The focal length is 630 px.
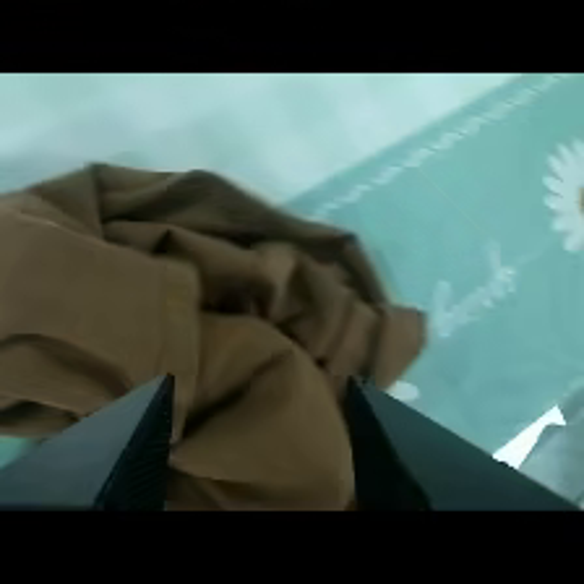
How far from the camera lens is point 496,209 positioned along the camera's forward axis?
536 mm

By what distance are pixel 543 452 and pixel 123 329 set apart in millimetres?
368

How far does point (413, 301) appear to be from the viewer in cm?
48.9

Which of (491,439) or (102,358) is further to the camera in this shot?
(491,439)

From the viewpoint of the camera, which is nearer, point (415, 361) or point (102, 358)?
point (102, 358)

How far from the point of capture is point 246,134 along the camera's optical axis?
1.510 feet

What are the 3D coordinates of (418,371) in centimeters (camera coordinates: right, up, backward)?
(11.2, -5.3, -48.0)

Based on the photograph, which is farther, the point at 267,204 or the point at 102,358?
the point at 267,204

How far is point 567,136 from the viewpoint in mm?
585

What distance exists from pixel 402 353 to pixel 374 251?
0.082m

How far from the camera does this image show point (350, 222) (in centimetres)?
48.0

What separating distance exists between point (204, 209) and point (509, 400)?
28.9 centimetres

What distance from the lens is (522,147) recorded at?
1.839 ft

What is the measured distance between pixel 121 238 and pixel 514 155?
361mm

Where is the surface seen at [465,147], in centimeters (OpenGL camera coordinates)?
(16.5, 13.3, -53.6)

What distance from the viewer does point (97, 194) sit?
40.1 cm

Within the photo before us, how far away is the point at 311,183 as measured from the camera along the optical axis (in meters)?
0.474

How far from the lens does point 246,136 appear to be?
1.509 feet

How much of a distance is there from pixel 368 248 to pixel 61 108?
0.240 m

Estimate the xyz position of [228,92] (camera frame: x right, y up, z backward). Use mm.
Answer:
(-32, 155, -461)

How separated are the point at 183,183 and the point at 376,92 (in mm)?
193
